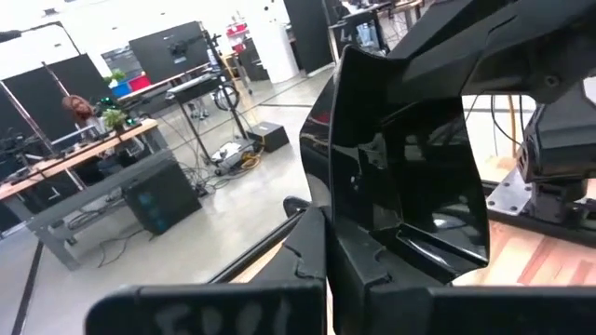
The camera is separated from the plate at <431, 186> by 0.5 ft.
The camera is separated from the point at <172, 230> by 8.6 ft.
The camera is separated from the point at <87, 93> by 12.0 ft.
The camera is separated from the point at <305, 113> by 13.3 ft.
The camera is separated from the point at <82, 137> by 9.1 ft.
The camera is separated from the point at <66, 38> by 12.2 ft.
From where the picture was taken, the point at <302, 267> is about 0.2 ft away.
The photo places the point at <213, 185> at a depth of 10.3 ft.
